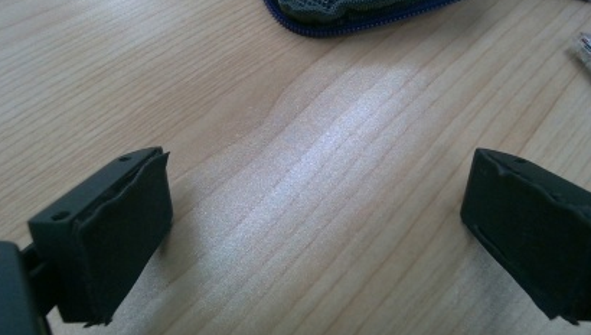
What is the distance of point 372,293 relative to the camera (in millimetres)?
89

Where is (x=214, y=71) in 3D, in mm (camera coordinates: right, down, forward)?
(-31, -37, 120)

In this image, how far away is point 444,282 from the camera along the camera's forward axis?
90mm

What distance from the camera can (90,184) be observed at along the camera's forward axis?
67mm

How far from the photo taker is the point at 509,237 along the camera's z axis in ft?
0.241

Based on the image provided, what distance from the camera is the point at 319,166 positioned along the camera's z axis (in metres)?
0.104

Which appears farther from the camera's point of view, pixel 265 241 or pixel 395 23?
pixel 395 23

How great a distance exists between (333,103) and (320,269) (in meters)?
0.058

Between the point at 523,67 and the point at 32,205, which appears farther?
the point at 523,67

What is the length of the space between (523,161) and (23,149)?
15.2cm

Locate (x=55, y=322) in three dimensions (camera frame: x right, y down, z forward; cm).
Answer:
(-6.0, 3.9, 7.8)

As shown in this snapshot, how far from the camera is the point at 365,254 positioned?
0.093 metres

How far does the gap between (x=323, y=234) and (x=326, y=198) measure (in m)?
0.012

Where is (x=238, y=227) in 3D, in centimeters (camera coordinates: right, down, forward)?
(-1.7, 1.8, 9.7)

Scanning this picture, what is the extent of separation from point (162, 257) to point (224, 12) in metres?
0.101

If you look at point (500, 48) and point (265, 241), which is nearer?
point (265, 241)

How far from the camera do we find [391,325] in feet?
0.282

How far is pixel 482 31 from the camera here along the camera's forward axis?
129mm

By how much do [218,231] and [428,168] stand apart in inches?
2.82

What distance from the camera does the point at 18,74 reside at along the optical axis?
0.388 ft

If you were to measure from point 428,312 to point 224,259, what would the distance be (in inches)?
2.37
